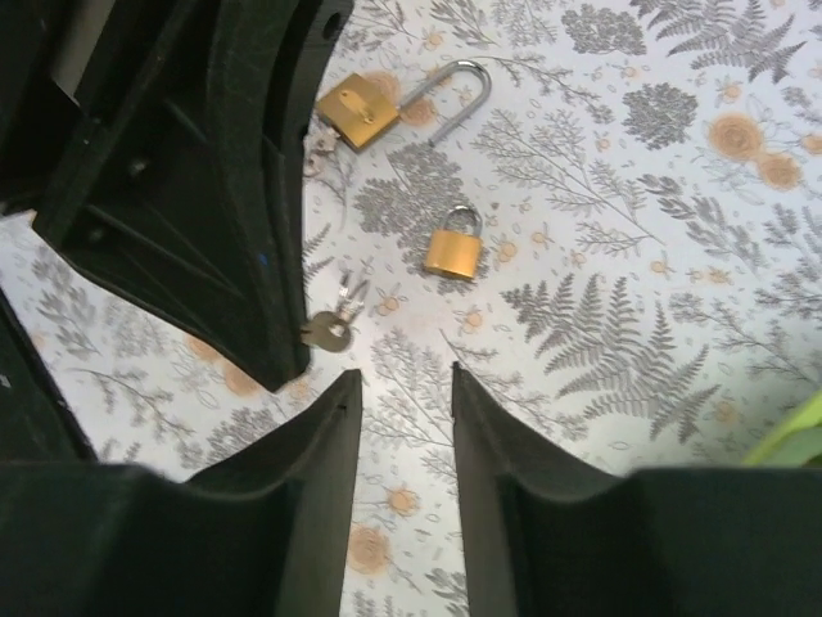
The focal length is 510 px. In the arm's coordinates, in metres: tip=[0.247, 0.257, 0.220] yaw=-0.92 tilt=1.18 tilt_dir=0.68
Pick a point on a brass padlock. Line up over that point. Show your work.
Brass padlock: at (455, 251)
Where the gripper would land: (431, 432)
Gap right in the picture ≈ 0.019 m
Gap up in the picture ≈ 0.126 m
Picture right, in the arm's axes = (cos(yaw), sin(yaw)) = (cos(-0.92), sin(-0.92)) = (0.606, -0.796)
Picture up, in the arm's axes = (-sin(yaw), cos(yaw)) = (0.796, 0.606)
Move = gap right × picture right + gap up × picture up = 0.019 × (0.606, -0.796) + 0.126 × (0.796, 0.606) = (0.112, 0.061) m
Goal = tip + move = (0.247, 0.257) + (0.112, 0.061) = (0.359, 0.318) m
Distance to move = √(0.112² + 0.061²) = 0.128 m
Already lined up (within 0.02 m)? 0.128 ≥ 0.02, so no
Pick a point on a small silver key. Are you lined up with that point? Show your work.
Small silver key: at (326, 330)
Where the gripper would land: (431, 432)
Gap right in the picture ≈ -0.027 m
Gap up in the picture ≈ 0.018 m
Picture right, in the arm's axes = (cos(yaw), sin(yaw)) = (cos(-0.92), sin(-0.92)) = (0.606, -0.796)
Picture up, in the arm's axes = (-sin(yaw), cos(yaw)) = (0.796, 0.606)
Move = gap right × picture right + gap up × picture up = -0.027 × (0.606, -0.796) + 0.018 × (0.796, 0.606) = (-0.002, 0.032) m
Goal = tip + move = (0.247, 0.257) + (-0.002, 0.032) = (0.245, 0.289) m
Distance to move = √((-0.002)² + 0.032²) = 0.032 m
Lined up (within 0.02 m)? 0.032 ≥ 0.02, so no
